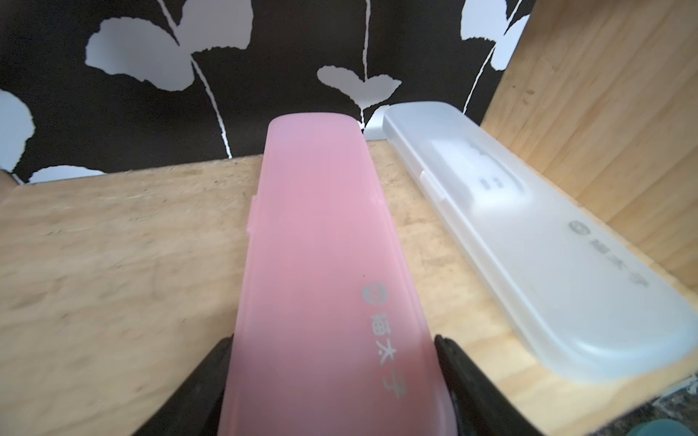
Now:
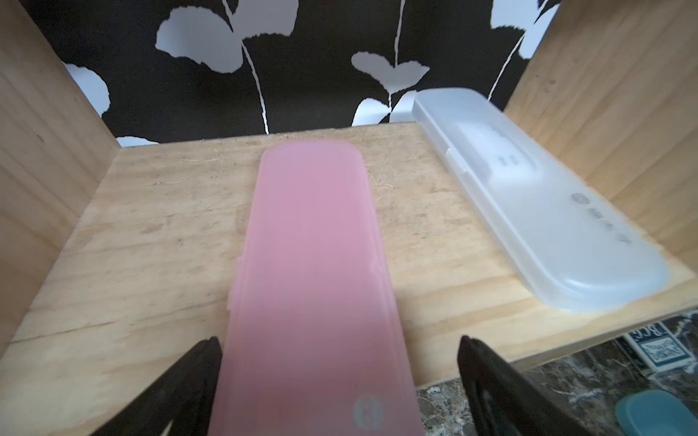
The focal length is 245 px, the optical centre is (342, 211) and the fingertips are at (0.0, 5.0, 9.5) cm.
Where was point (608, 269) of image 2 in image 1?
[628, 325]
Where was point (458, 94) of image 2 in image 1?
[431, 108]
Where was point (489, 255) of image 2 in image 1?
[479, 306]
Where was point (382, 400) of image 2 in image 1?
out of view
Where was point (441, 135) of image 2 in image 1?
[414, 155]
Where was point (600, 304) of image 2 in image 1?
[621, 371]
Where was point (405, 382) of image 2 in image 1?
out of view
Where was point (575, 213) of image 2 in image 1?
[576, 247]
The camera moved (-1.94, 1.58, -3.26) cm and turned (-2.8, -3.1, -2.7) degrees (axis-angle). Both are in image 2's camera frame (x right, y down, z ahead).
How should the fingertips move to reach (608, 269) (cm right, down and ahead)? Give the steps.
Match in image 1: (628, 325)
Lens distortion: small
Corrected for the turn = (628, 325) rotated by (2.8, 3.1, 2.7) degrees = (648, 332)
Shift in y = 332 − 269 = 63 px
Pixels from centre = 332 − 211 = 121 px
Depth = (focal length × move down − pixels from centre × move ahead) / shift = (245 × 1.58 − 121 × (-3.26)) / 63 = (387.1 − (-394.46)) / 63 = 781.56 / 63 = 12.4 cm
Right of the camera = (x − centre x) × depth / focal length = (608 − 342) × 12.4 / 245 = 13.5 cm
Down from the camera = (y − centre y) × depth / focal length = (269 − 211) × 12.4 / 245 = 2.9 cm
From the fingertips = (right, down, depth) − fingertips = (13.5, 2.9, 12.4) − (0.0, 5.0, 9.5) = (13.5, -2.1, 2.9) cm
If I closed now, would that point be between the fingertips? no
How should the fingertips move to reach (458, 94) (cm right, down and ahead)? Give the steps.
Match in image 1: (431, 108)
Lens distortion: small
Corrected for the turn = (431, 108) rotated by (2.8, 3.1, 2.7) degrees = (454, 96)
Shift in x = 454 − 458 = -4 px, too small to triangulate
Depth by eye ≈ 24.8 cm
Right of the camera ≈ 11.8 cm
Down from the camera ≈ -11.1 cm
From the fingertips = (right, down, depth) − fingertips = (11.8, -11.1, 24.8) − (0.0, 5.0, 9.5) = (11.8, -16.1, 15.3) cm
If I closed now, would that point be between the fingertips? no
